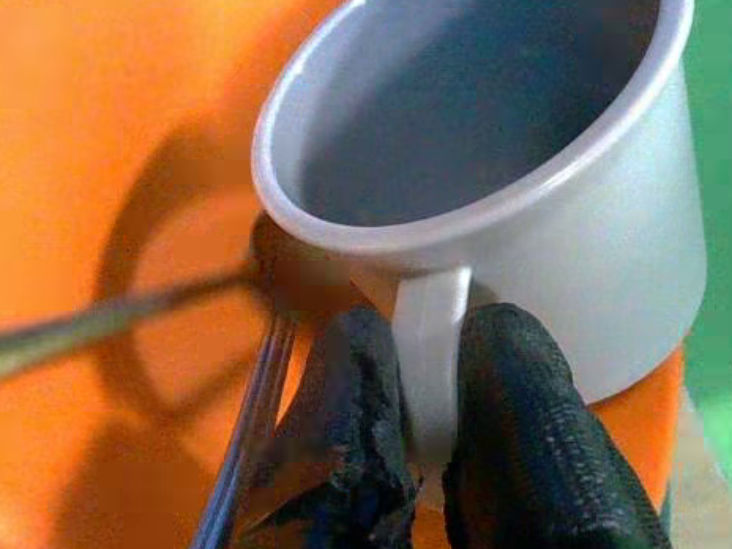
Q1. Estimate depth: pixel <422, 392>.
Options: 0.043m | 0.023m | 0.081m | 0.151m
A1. 0.081m

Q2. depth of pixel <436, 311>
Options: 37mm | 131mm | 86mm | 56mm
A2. 86mm

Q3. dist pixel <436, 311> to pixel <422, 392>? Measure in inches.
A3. 0.4in.

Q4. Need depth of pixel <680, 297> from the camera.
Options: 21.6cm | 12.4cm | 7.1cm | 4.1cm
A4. 12.4cm

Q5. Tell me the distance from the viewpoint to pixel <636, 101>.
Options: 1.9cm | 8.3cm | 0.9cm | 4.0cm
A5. 8.3cm

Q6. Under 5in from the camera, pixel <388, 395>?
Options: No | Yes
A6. Yes

